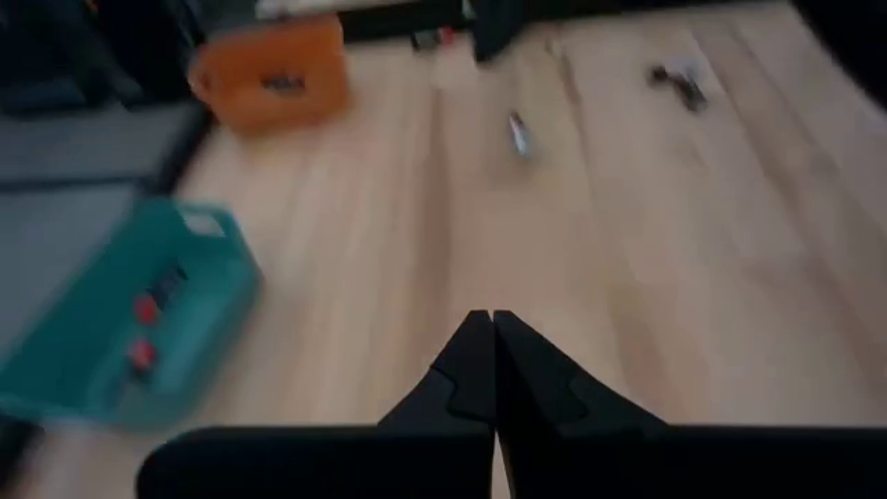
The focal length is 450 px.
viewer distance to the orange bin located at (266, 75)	512 millimetres.
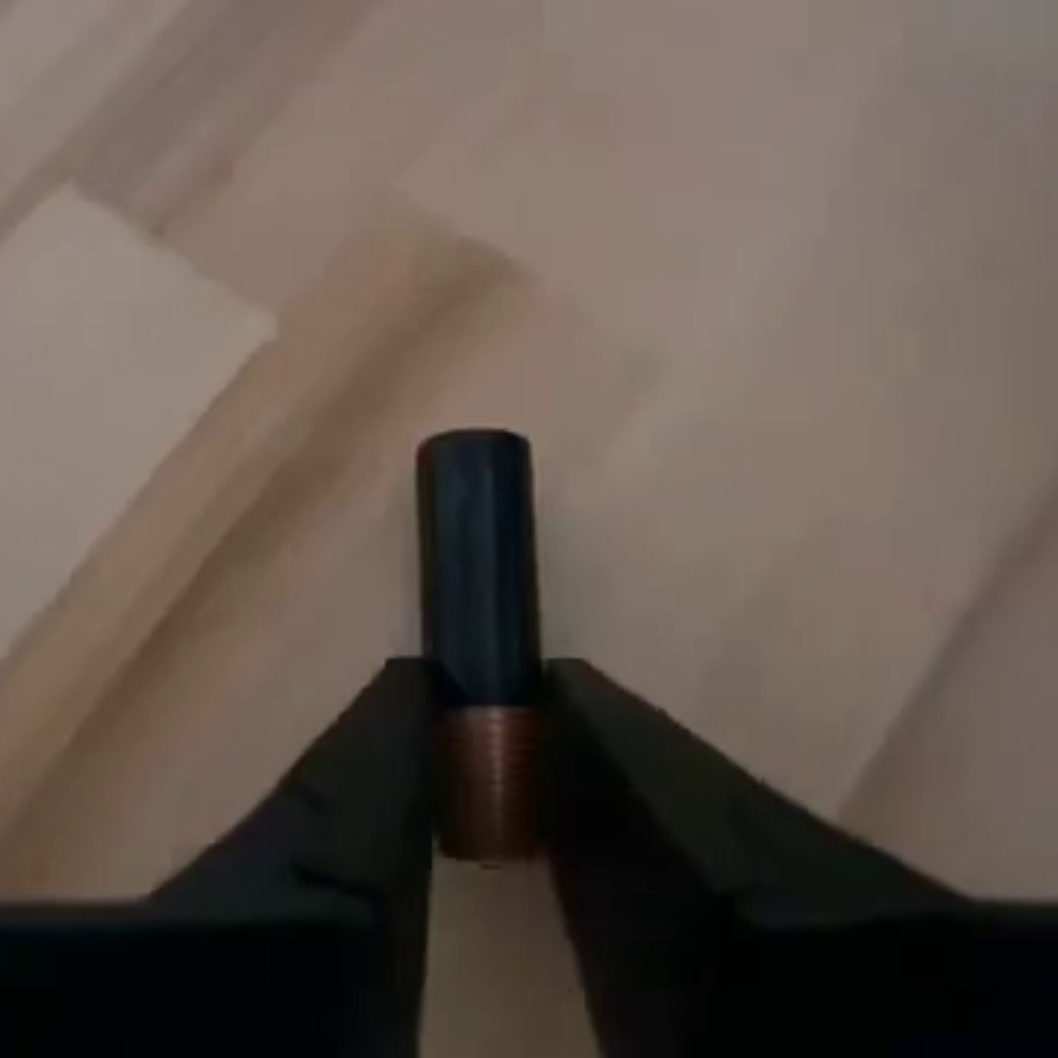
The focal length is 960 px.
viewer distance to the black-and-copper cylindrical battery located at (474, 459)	108 millimetres.
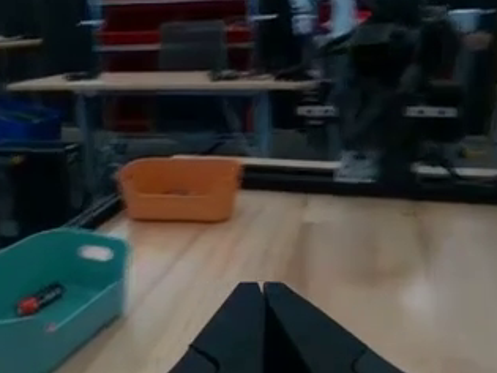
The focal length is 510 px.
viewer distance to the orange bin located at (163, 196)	643 millimetres.
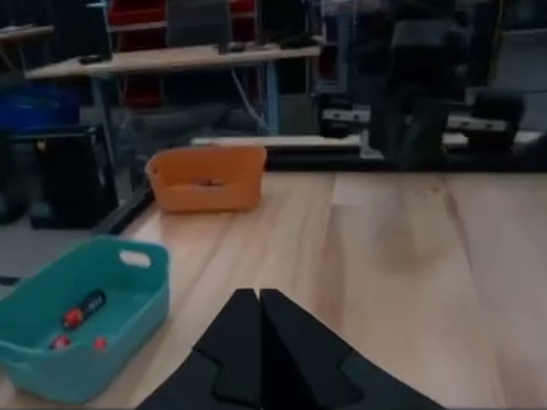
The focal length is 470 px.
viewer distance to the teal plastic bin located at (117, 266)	459 millimetres.
